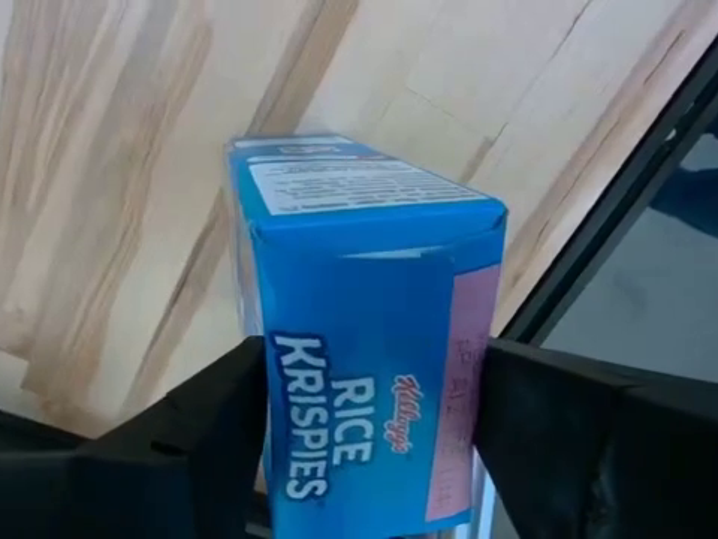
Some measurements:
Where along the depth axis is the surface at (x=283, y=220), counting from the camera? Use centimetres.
7 centimetres

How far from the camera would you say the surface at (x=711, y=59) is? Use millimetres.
199 millimetres

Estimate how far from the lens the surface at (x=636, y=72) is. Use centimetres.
20 centimetres

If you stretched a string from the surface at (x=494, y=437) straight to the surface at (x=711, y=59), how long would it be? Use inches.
8 inches

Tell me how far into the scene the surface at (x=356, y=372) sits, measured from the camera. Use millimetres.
81 millimetres

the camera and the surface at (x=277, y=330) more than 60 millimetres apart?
yep

